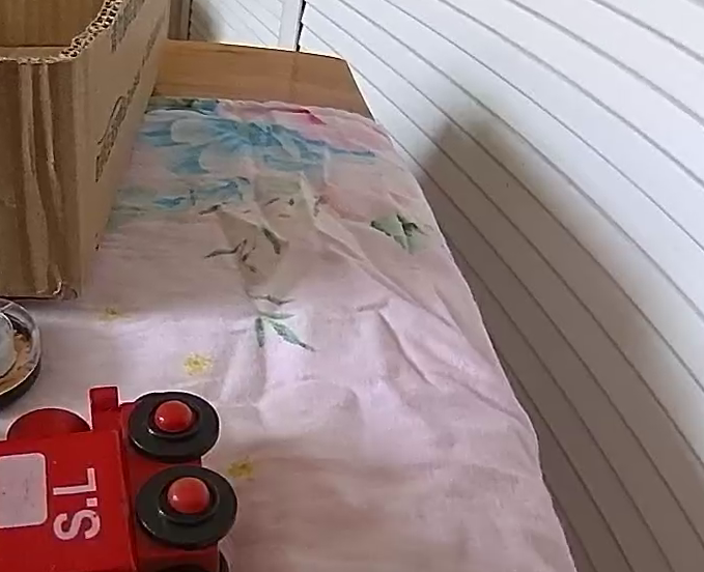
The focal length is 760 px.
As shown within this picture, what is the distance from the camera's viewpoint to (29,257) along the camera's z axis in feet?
0.651

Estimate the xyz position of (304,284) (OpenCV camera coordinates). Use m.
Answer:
(-0.015, 0.000, 0.242)

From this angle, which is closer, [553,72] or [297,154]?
[297,154]

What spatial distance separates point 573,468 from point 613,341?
77 millimetres

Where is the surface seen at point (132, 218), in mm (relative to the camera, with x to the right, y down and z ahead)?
(-77, -25, 266)

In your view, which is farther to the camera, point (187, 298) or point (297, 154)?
point (297, 154)

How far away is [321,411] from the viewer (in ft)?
0.642

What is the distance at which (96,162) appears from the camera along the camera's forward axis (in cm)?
21.7

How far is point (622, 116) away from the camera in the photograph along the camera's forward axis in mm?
371

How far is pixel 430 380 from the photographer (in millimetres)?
216

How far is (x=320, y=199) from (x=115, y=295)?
9.9cm

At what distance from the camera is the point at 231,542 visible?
0.158 metres

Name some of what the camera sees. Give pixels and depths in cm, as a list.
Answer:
- red toy train (86, 520): 12.5 cm

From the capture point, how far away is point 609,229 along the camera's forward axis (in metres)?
0.388

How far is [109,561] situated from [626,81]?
1.123 feet

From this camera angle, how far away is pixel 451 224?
0.539 m

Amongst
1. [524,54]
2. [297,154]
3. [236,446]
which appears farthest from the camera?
[524,54]

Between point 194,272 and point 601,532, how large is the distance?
26.8 cm
